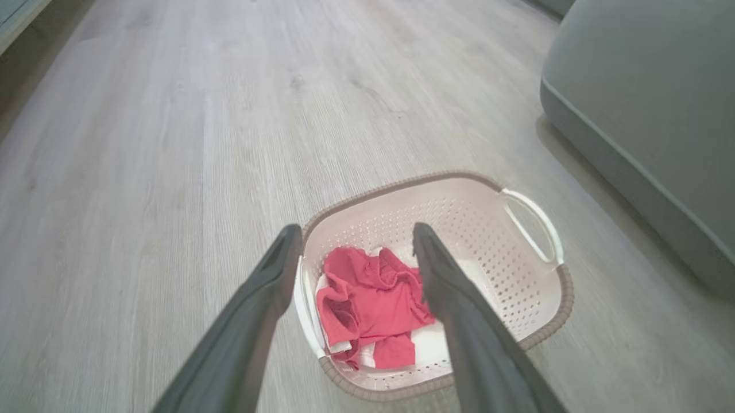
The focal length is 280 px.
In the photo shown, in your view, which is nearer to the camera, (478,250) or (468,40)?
(478,250)

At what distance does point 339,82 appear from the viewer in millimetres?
822

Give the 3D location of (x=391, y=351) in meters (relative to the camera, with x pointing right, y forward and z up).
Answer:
(0.039, 0.398, -0.222)

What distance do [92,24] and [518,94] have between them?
1.82 m

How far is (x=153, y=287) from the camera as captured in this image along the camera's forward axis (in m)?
0.50

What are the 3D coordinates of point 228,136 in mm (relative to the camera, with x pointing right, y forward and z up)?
(-352, 719, 157)

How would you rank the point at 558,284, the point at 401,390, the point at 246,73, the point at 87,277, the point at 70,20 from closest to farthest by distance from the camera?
the point at 401,390 < the point at 558,284 < the point at 87,277 < the point at 246,73 < the point at 70,20

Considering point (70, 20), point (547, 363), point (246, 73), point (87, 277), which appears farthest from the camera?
point (70, 20)

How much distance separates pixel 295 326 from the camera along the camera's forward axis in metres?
0.45

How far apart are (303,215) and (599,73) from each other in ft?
1.93

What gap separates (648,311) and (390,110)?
25.47 inches

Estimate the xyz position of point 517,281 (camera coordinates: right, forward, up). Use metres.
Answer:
(0.212, 0.386, -0.119)

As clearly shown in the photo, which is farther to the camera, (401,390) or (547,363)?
(547,363)

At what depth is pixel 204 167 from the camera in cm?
66.0

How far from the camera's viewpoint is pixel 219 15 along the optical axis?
45.71 inches

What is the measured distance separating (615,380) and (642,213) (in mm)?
285

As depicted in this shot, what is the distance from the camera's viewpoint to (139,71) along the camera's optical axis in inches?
37.00

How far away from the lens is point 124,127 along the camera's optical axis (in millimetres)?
768

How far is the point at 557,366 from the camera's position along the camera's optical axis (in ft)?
1.29

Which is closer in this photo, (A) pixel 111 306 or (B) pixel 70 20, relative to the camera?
(A) pixel 111 306

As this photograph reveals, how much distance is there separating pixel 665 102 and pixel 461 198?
317 mm

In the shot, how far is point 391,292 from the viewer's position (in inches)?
17.42

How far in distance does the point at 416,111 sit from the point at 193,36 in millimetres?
954
